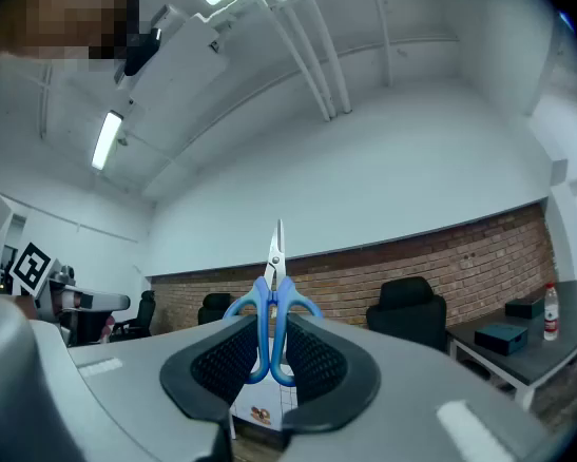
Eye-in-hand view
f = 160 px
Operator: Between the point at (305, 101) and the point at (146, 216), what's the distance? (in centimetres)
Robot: Approximately 370.6 cm.
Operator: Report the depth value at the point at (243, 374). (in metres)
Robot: Approximately 0.073 m.
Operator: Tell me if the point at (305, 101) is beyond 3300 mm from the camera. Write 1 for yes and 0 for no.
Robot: 0
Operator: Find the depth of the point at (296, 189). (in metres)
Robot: Approximately 1.404 m.
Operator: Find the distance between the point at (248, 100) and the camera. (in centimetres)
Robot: Approximately 152.1 cm.
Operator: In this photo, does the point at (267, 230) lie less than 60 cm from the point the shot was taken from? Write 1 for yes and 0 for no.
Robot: 0
